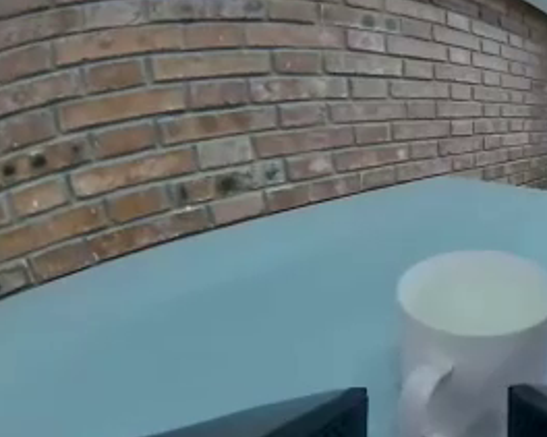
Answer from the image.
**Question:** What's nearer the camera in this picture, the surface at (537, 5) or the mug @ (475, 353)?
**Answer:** the mug @ (475, 353)

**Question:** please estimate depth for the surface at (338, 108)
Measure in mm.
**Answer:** 720 millimetres

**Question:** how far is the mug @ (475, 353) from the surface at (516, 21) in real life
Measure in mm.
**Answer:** 1358 millimetres

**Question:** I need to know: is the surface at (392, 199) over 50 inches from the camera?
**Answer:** no

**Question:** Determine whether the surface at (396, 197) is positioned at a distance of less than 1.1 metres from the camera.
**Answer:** yes

